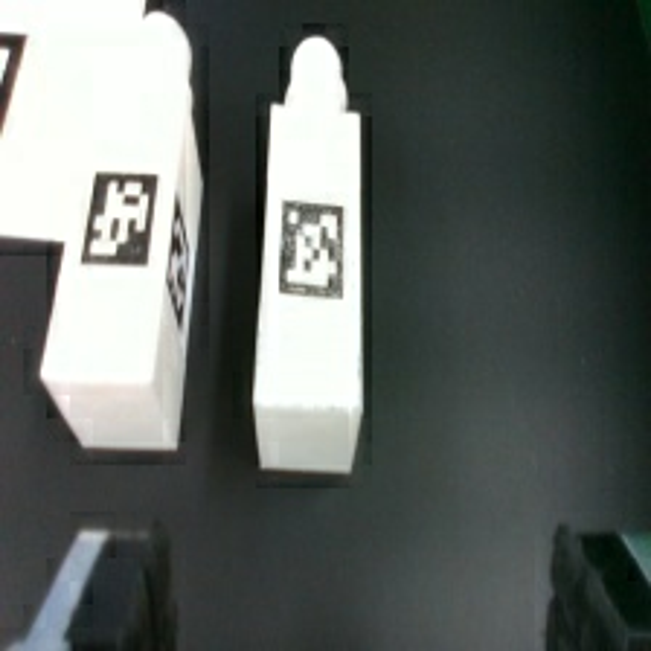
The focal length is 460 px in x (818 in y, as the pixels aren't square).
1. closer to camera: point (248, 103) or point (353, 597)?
Point (353, 597).
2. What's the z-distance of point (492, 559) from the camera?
147 mm.
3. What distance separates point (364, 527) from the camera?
148 mm.
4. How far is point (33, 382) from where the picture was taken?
154 mm.
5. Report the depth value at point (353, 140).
148 mm.
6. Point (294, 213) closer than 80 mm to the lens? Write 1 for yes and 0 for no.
0
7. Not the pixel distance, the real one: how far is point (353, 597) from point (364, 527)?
13 mm.
